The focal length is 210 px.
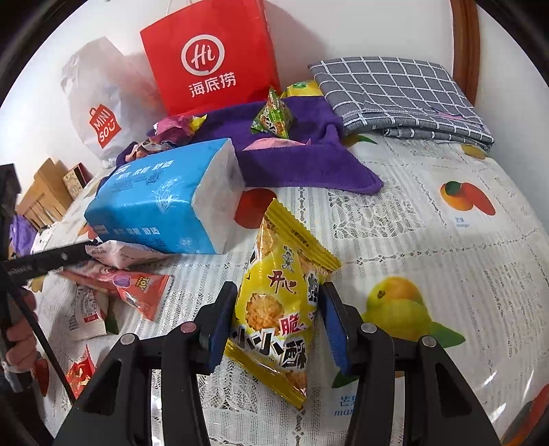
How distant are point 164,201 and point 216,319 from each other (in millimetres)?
87

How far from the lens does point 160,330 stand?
0.121 meters

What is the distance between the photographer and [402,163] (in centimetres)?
20.4

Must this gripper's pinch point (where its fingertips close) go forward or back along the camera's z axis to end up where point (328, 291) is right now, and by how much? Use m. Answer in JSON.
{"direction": "back", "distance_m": 0.028}

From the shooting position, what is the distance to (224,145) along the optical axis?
0.163 metres

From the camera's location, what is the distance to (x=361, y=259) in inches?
5.38

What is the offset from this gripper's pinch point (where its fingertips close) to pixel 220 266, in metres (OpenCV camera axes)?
(-0.045, -0.012, 0.022)

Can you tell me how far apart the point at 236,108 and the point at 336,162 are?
0.261 metres

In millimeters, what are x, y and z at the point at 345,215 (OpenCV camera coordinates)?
(53, -14, 165)

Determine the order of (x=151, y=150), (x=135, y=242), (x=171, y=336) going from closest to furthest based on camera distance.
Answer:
(x=171, y=336)
(x=135, y=242)
(x=151, y=150)

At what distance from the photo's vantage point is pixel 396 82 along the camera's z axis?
282mm

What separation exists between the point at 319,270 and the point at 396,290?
0.178 feet

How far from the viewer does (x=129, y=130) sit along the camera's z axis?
0.328m

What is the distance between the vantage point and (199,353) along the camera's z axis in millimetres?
65

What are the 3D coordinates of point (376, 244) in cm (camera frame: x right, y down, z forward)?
(7.1, 0.8, 14.2)

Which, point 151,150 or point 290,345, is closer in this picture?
point 290,345

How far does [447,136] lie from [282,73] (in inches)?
13.82

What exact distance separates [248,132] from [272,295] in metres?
0.284

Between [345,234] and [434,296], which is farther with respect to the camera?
[345,234]

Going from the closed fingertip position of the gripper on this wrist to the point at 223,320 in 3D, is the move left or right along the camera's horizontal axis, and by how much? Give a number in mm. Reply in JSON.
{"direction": "left", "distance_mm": 25}

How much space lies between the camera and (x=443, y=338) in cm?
8.7

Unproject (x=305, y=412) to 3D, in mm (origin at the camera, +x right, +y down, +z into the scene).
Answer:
(13, 91, 78)

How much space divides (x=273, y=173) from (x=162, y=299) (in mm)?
147

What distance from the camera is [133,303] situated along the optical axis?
0.125 meters

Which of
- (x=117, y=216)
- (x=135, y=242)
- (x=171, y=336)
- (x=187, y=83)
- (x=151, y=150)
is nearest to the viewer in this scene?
(x=171, y=336)

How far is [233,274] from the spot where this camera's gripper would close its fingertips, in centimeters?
3.7

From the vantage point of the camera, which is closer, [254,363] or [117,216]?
[254,363]
